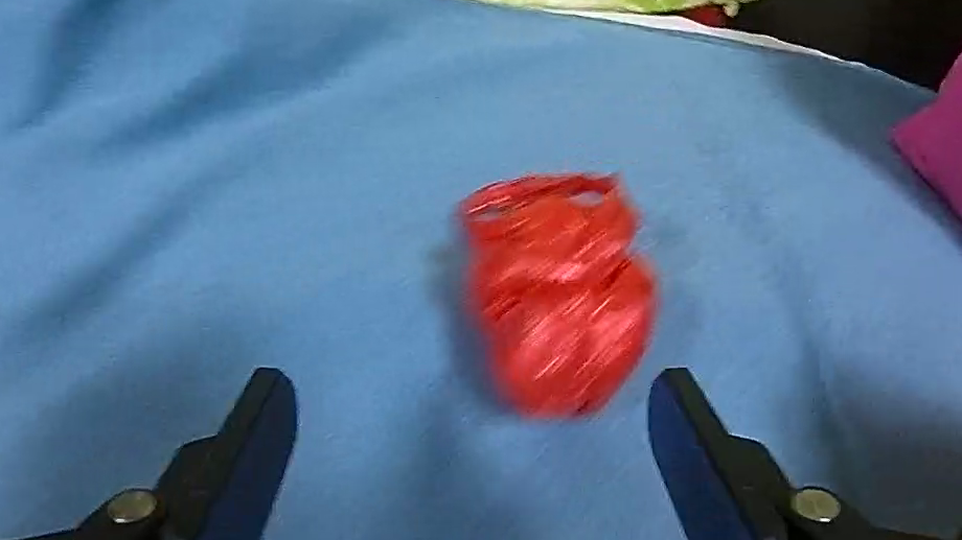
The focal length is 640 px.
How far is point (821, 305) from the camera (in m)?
0.262
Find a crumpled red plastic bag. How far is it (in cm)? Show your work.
Location: (558, 296)
Opposite edges: (467, 315), (653, 273)
Span in pixels = sqrt((653 - 467)**2 + (315 - 273)**2) = 191 px
True span ~ 6.2 cm
Depth = focal length * true span / span in pixels = 640 * 6.2 / 191 = 20.8 cm
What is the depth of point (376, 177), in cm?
30.4
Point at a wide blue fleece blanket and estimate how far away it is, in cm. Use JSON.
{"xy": [219, 249], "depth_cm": 25.3}
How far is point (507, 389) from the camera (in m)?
0.190
